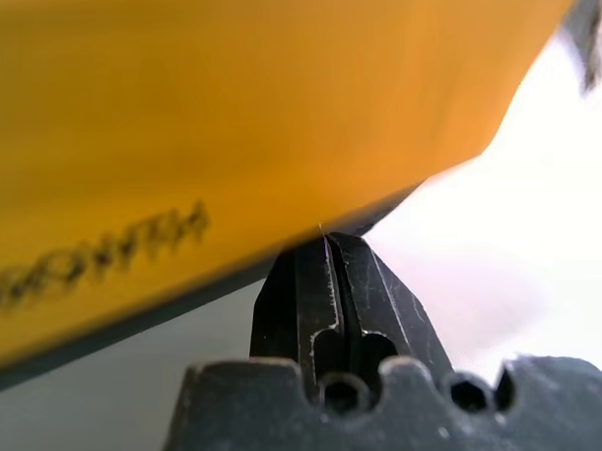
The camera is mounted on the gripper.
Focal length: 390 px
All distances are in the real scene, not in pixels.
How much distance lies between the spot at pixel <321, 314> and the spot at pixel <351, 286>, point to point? Roughly 9 mm in a straight line.
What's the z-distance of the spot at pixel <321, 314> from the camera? About 64 mm.
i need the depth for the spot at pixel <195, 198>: It's roughly 64 mm from the lens.
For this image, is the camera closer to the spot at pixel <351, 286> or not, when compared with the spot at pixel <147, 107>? No.
